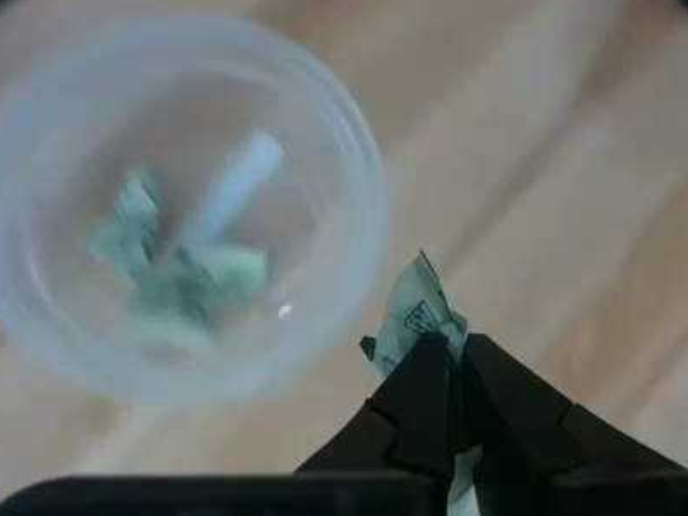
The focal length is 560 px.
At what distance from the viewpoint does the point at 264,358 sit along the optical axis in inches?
7.73

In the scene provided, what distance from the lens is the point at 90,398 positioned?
19.4cm

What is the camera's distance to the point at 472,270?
20.2 centimetres

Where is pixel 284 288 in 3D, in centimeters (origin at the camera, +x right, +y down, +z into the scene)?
(-2.0, 1.1, 20.0)

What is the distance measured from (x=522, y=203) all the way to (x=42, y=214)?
0.17 m

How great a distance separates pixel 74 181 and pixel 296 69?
8.8 centimetres

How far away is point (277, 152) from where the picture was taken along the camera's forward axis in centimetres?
20.9

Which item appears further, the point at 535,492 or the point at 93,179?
the point at 93,179

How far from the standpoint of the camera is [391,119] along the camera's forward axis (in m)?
0.21

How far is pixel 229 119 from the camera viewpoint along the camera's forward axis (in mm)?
209

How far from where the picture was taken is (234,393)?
0.19m

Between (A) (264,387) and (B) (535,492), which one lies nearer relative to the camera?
(B) (535,492)

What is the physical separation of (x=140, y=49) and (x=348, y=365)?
0.14 meters

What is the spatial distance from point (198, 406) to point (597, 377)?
0.461 feet

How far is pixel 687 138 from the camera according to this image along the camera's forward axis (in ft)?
0.70

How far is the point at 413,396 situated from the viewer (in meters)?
0.08

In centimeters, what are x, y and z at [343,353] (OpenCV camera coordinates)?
(0.0, 3.3, 19.7)

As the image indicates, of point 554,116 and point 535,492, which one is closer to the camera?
point 535,492

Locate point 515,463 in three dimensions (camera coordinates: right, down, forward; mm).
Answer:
(21, 25, 67)

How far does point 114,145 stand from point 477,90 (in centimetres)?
13.5
